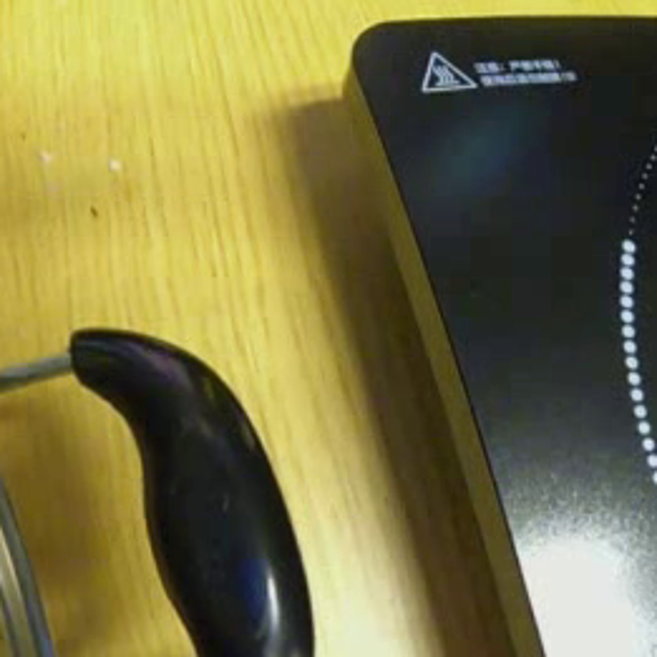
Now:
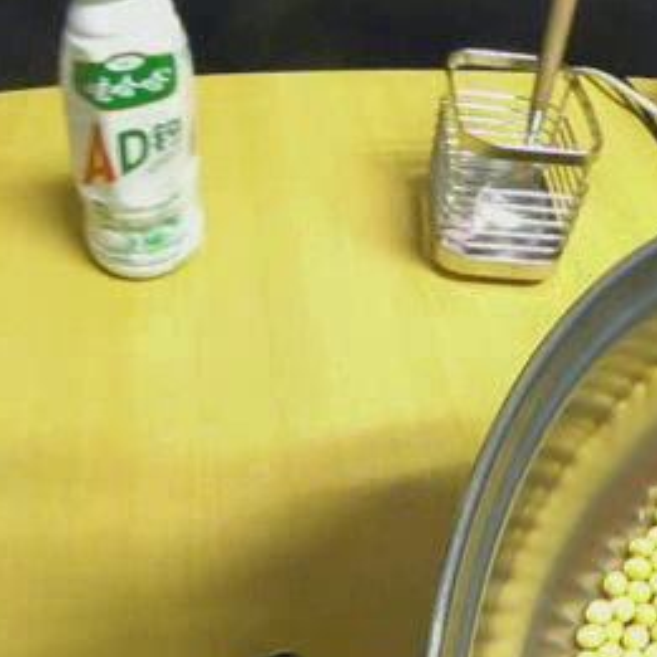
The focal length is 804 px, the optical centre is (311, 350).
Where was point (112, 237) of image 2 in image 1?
out of view
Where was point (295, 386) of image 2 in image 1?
out of view
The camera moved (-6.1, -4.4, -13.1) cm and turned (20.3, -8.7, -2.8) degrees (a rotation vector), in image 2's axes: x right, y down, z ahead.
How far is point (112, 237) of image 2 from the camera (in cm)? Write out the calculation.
Match in image 1: out of view, so can't triangulate
Estimated depth: about 41.6 cm
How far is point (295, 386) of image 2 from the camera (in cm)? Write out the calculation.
Match in image 1: out of view, so can't triangulate
Estimated depth: about 39.5 cm
